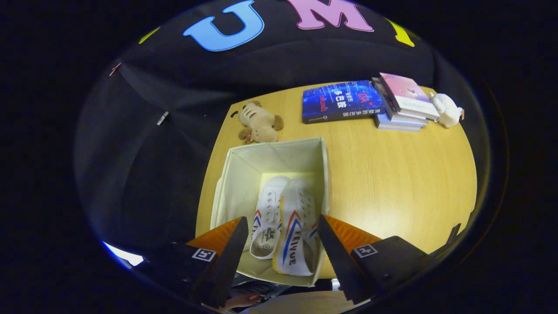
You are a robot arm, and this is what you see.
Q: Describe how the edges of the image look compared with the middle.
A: The edges fade to black around a rounded fisheye view, while the middle is well lit.
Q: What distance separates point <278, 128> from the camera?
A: About 49.4 centimetres.
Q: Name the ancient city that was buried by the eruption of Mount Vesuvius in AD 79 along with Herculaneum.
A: Pompeii was buried by that eruption along with Herculaneum.
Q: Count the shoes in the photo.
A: Two shoes
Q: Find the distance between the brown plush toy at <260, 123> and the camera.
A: Estimated at 45.8 centimetres.
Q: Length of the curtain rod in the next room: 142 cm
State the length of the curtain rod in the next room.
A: The curtain rod in the next room is 142 cm long.
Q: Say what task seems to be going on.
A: The gripper seems to be putting shoes into a storage box or taking them out.
